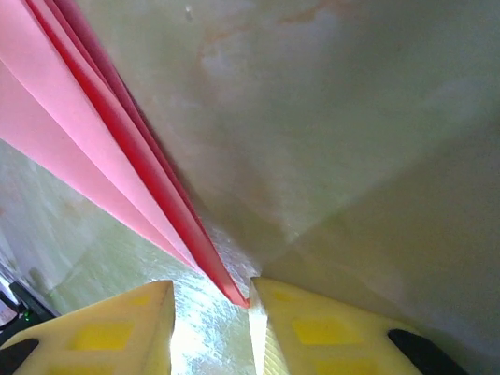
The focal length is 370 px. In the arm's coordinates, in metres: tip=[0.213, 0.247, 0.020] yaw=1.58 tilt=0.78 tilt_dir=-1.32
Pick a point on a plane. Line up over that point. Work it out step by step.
Plane: at (62, 106)
Spot straight below the gripper: (228, 278)
Gap right in the image: about -0.061 m
Gap up in the image: about 0.034 m
Image right, in the arm's axes = (cos(yaw), sin(yaw)) = (cos(1.58), sin(1.58)) = (-0.009, 1.000)
Image up, in the arm's axes = (-sin(yaw), cos(yaw)) = (-1.000, -0.009)
Move = gap right * image right + gap up * image up = -0.061 * (-0.009, 1.000) + 0.034 * (-1.000, -0.009) = (-0.033, -0.061) m
New position = tip + move = (0.213, 0.247) + (-0.033, -0.061) = (0.180, 0.186) m
Distance to move = sqrt((-0.033)^2 + (-0.061)^2) = 0.069 m
Lined up already (within 0.02 m)? 0.069 >= 0.02, so no
